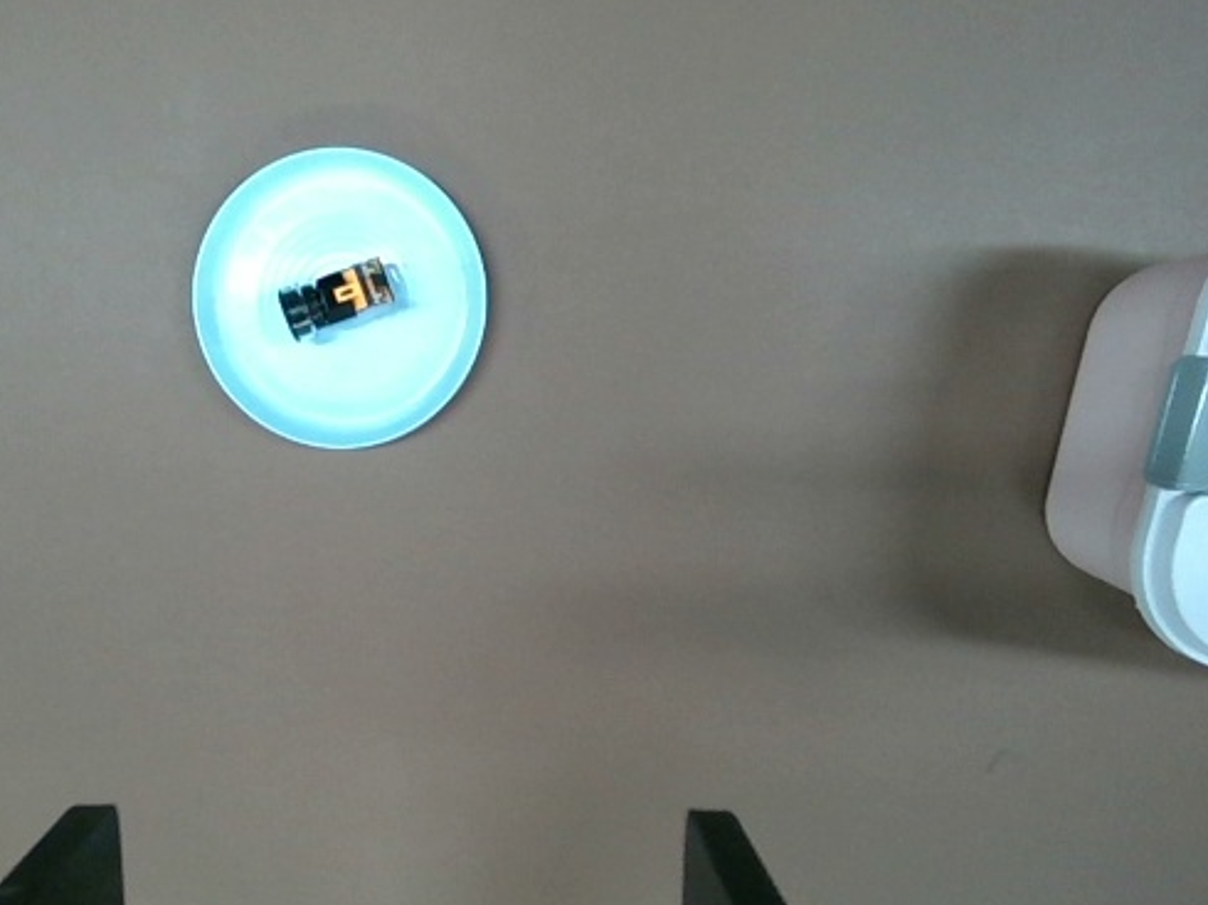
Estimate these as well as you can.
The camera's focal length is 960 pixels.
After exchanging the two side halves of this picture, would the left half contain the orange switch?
no
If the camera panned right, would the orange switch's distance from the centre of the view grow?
yes
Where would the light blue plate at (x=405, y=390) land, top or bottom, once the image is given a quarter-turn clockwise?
top
